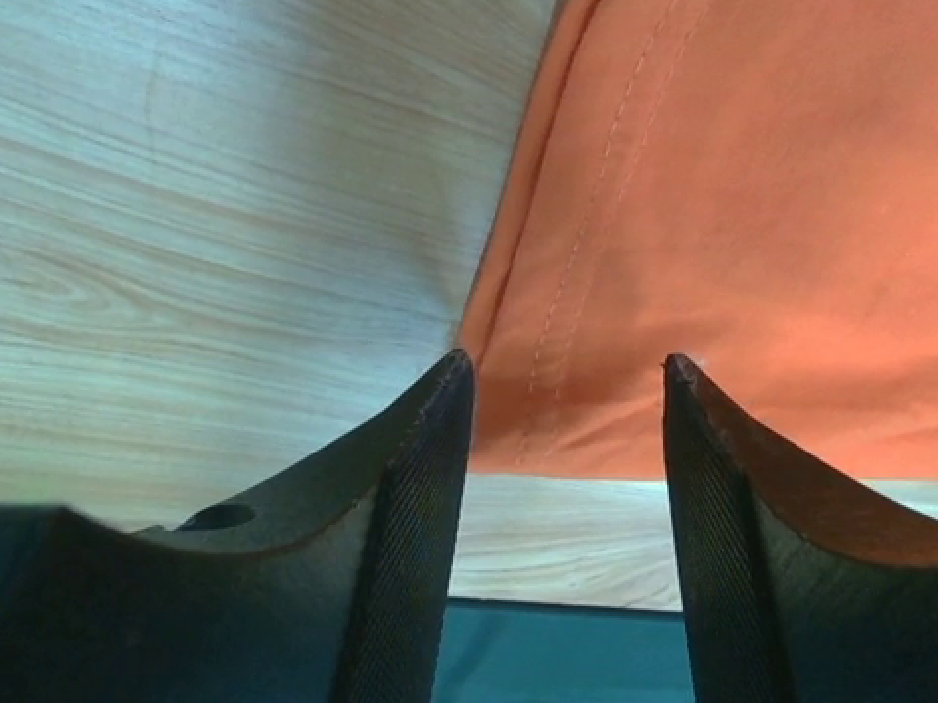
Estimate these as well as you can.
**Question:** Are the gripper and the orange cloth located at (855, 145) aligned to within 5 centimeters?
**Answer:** No.

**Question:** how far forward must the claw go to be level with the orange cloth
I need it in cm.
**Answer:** About 3.3 centimeters.

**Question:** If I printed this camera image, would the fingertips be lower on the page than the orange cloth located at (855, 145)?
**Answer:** Yes.

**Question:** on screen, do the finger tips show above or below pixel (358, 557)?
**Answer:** Above.

